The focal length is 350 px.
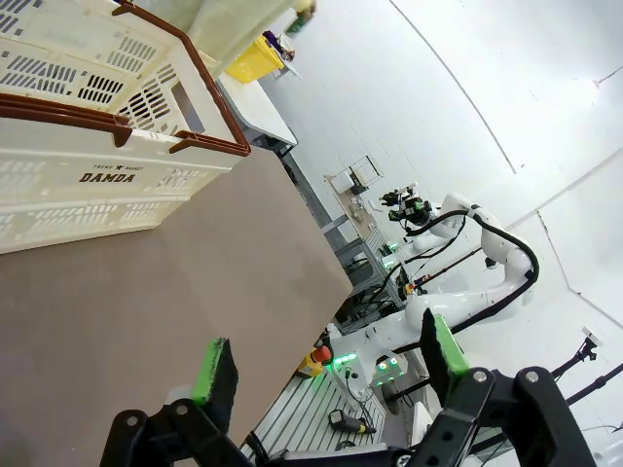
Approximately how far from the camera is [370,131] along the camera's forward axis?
4.375 m

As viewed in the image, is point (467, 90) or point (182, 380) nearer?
point (182, 380)

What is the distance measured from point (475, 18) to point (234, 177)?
4316mm

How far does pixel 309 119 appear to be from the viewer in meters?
4.579

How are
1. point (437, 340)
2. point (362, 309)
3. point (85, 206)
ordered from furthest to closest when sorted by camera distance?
point (362, 309) > point (85, 206) > point (437, 340)

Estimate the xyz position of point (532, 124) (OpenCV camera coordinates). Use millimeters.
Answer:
(2755, -1431, 3643)

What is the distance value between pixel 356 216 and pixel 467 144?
211.1 cm

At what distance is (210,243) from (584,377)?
370.7 centimetres

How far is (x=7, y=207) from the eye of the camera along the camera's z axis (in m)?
0.222

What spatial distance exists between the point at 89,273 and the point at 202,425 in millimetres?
375

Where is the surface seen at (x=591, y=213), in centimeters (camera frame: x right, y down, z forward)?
(367.2, -33.4, 360.6)

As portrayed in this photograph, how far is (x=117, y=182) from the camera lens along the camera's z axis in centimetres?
32.2

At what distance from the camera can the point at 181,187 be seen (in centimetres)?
44.0

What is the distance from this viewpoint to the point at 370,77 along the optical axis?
4171 millimetres

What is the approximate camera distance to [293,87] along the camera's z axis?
453.0 centimetres

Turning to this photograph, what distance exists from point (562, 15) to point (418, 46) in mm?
2088

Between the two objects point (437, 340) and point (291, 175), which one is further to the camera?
point (291, 175)

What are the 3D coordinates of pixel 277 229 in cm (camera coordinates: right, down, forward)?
(-9.1, -2.7, 95.8)

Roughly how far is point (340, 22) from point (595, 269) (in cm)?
481.3

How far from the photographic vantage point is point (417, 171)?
4.319m

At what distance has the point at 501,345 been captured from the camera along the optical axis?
4.186 metres

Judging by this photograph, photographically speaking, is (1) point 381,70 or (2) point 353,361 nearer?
(2) point 353,361

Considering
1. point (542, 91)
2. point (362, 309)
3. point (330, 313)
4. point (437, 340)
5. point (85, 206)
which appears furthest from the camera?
point (542, 91)
